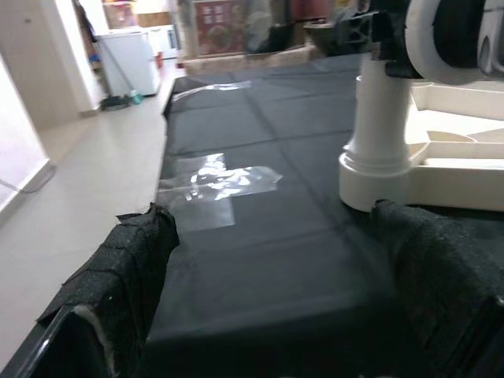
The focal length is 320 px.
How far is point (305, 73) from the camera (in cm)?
75.9
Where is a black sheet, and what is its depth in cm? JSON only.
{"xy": [282, 293], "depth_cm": 19.9}
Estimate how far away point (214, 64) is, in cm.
120.9
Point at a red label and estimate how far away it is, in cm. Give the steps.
Position in the image: (219, 17)
Edge pixels: (197, 28), (243, 25)
Apparent span = sqrt((243 - 197)**2 + (28 - 25)**2) = 46 px
True span ~ 16.9 cm
Distance = focal length * true span / apparent span = 320 * 16.9 / 46 = 117.6 cm
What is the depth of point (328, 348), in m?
0.183
